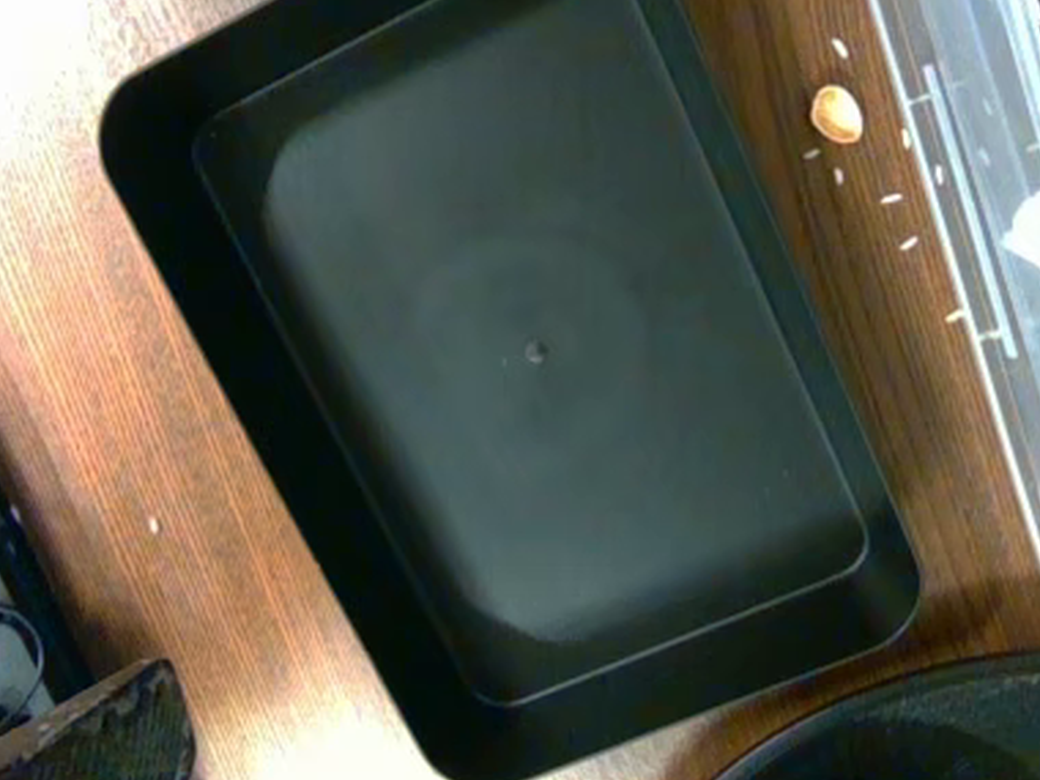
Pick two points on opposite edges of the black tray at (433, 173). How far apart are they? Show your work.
Real size: about 19.3 cm
Opposite edges: (258, 450), (773, 228)
Size in pixels = sqrt((773 - 258)^2 + (450 - 228)^2) = 561 px
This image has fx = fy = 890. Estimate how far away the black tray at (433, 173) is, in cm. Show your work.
Distance = focal length * real size / size in pixels = 890 * 19.3 / 561 = 30.6 cm
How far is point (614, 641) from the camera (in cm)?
34.7
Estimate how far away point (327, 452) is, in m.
0.330
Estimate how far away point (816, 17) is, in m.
0.298
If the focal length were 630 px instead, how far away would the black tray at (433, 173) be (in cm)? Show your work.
Distance = focal length * real size / size in pixels = 630 * 19.3 / 561 = 21.7 cm
